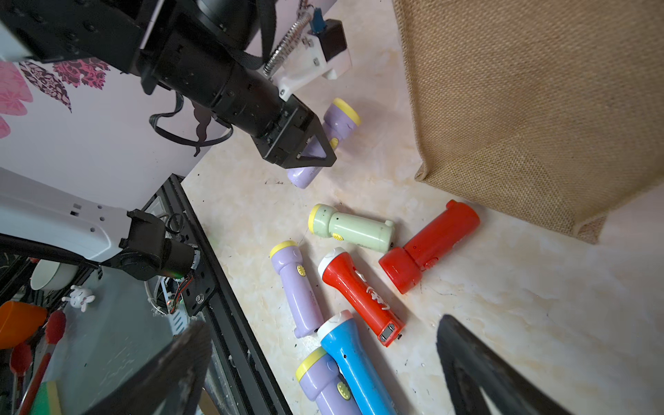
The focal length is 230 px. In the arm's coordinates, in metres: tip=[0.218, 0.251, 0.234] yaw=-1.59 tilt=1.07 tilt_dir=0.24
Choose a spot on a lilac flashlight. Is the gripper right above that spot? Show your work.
Lilac flashlight: pixel (339, 120)
Going straight down, the gripper lands at: (406, 346)
Gap right in the image ≈ -0.023 m
Gap up in the image ≈ 0.229 m
Image right, in the arm's axes = (cos(yaw), sin(yaw)) = (cos(-1.59), sin(-1.59)) = (-0.019, -1.000)
Image up, in the arm's axes = (-sin(yaw), cos(yaw)) = (1.000, -0.019)
Move = gap right × image right + gap up × image up = -0.023 × (-0.019, -1.000) + 0.229 × (1.000, -0.019) = (0.229, 0.019) m
Goal = tip + move = (0.218, 0.251) + (0.229, 0.019) = (0.447, 0.270) m
Length of the move = √(0.229² + 0.019²) = 0.230 m
Lined up (within 0.02 m)? 0.230 ≥ 0.02, so no
